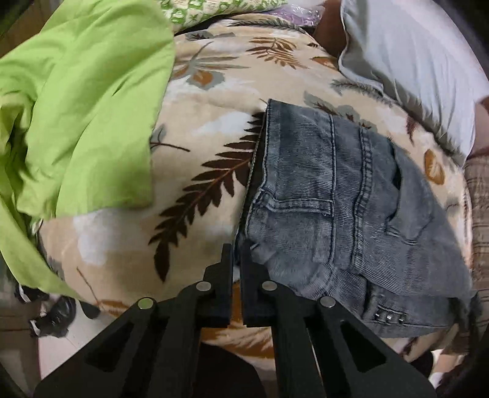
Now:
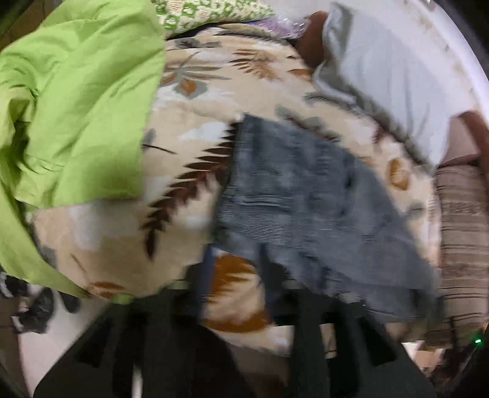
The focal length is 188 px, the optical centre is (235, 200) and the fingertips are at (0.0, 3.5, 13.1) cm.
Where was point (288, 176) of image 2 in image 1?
[325, 173]
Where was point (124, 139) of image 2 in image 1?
[130, 138]
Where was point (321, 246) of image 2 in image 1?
[366, 258]
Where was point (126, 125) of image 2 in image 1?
[131, 123]
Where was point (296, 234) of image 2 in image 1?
[338, 245]
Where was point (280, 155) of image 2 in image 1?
[315, 147]
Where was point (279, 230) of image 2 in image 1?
[319, 243]
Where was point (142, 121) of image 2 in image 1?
[149, 117]
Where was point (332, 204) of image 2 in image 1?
[378, 206]
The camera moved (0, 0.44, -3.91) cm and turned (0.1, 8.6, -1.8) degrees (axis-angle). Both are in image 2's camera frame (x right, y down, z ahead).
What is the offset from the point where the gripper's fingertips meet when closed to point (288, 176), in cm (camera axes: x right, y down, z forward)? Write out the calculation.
Match in image 1: (325, 173)
Lens distortion: small
Without the rotation = (325, 173) rotated by (-0.1, -8.6, 1.8) degrees = (293, 177)
Disparity in x = 293 - 288 = 5 px, too small to triangulate
Depth ≈ 20.0 cm
Right of the camera ≈ 5.8 cm
Down from the camera ≈ -2.7 cm
From the fingertips = (right, down, depth) - fingertips = (5.8, -2.7, 20.0) - (0.0, 3.5, 13.1) = (5.8, -6.2, 6.9) cm
If I closed now, would that point be between the fingertips? no
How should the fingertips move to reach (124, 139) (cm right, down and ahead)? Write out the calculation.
Match in image 1: (130, 138)
Lens distortion: too large to triangulate
Depth ≈ 18.6 cm
Right of the camera ≈ -13.0 cm
Down from the camera ≈ -7.2 cm
From the fingertips = (right, down, depth) - fingertips = (-13.0, -7.2, 18.6) - (0.0, 3.5, 13.1) = (-13.0, -10.7, 5.5) cm
If I closed now, would that point be between the fingertips? no
